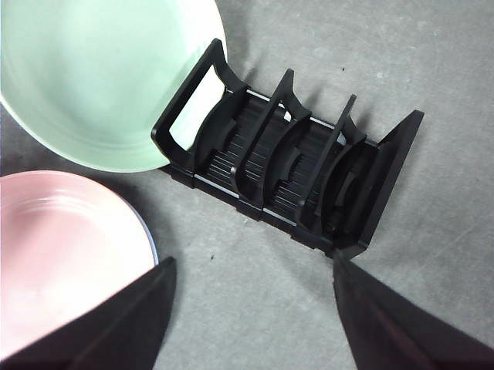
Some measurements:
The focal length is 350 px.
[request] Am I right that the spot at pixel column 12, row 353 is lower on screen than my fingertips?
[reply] yes
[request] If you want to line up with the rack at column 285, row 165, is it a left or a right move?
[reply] right
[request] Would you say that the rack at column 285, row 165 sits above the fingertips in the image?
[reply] yes
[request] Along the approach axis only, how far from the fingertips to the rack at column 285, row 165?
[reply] 20.1 centimeters
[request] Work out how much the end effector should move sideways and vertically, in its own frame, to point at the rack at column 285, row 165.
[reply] right by 3.0 centimeters; down by 2.8 centimeters
